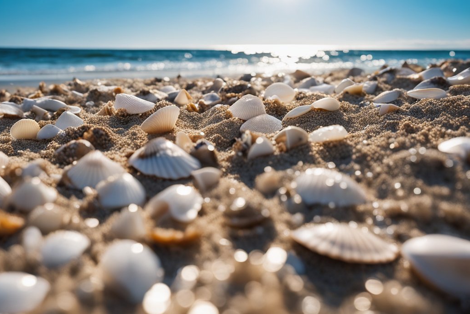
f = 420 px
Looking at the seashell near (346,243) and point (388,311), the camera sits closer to point (388,311).
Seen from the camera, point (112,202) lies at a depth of 8.0 inches.
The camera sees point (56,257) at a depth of 6.3 inches.
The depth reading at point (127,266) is 5.9 inches.
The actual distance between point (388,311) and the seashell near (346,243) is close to 1.2 inches.
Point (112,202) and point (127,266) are 2.4 inches apart.
